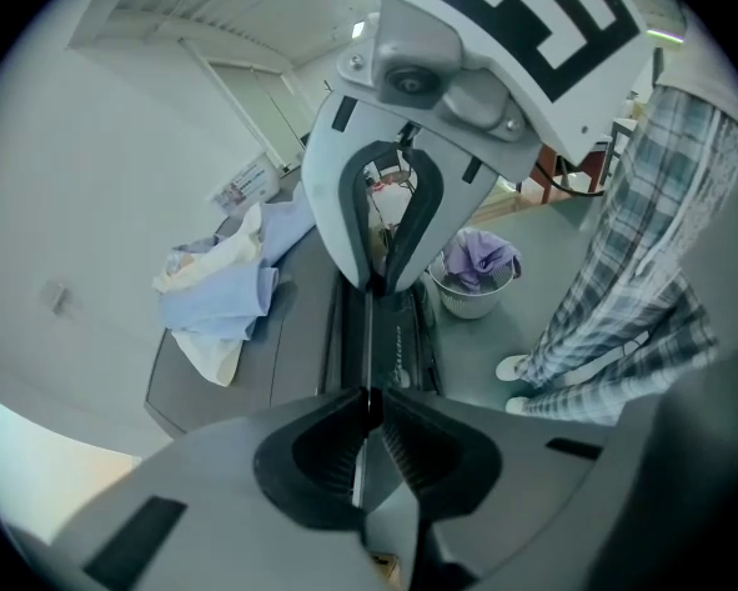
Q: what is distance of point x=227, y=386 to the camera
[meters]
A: I'd estimate 0.137 m.
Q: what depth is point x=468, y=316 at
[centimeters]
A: About 88.1 cm from the camera.
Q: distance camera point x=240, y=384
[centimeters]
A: Somewhere near 13.3 cm.
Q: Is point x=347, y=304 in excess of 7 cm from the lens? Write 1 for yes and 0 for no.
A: 1
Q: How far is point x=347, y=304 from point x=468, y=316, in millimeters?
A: ~907 mm
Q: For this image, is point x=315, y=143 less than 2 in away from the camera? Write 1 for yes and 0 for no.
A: 0
